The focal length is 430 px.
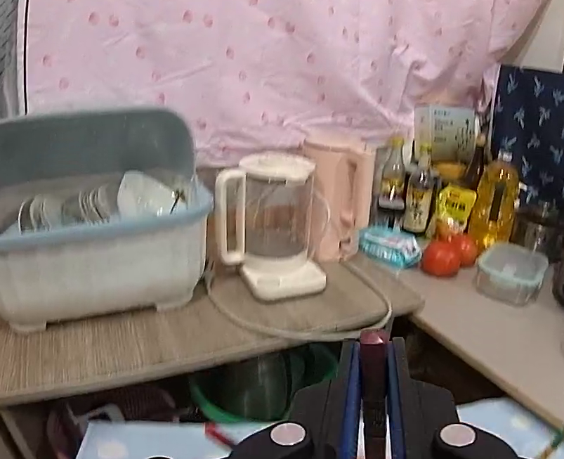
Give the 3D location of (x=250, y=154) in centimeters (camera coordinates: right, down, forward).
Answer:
(-7.2, -16.4, 94.3)

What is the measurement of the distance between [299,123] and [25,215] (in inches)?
24.51

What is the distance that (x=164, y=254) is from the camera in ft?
2.11

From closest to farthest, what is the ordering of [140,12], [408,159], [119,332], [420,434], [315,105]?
1. [420,434]
2. [119,332]
3. [140,12]
4. [315,105]
5. [408,159]

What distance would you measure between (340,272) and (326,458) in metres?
0.80

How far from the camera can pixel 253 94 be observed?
2.931 ft

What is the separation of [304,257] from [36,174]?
0.55 m

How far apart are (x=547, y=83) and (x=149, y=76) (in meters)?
1.03

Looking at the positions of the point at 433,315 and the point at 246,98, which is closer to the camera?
the point at 433,315

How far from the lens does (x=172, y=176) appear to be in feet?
2.54

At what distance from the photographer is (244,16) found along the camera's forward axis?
807 mm

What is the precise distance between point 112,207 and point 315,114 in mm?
511

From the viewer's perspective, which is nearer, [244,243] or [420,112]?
[244,243]

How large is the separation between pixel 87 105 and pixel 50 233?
1.041ft

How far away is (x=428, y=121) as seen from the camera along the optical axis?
115.5 cm

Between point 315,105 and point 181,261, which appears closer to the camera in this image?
point 181,261

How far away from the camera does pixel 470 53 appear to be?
107.7cm

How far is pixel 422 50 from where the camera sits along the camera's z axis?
1.05 metres

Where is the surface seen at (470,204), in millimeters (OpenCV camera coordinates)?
(466, -65, 1005)

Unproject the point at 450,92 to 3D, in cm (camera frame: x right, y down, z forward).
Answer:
(48.6, -41.3, 116.8)

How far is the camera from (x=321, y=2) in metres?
0.86

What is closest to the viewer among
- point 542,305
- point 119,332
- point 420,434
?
point 420,434

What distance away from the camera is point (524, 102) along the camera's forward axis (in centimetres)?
110.2
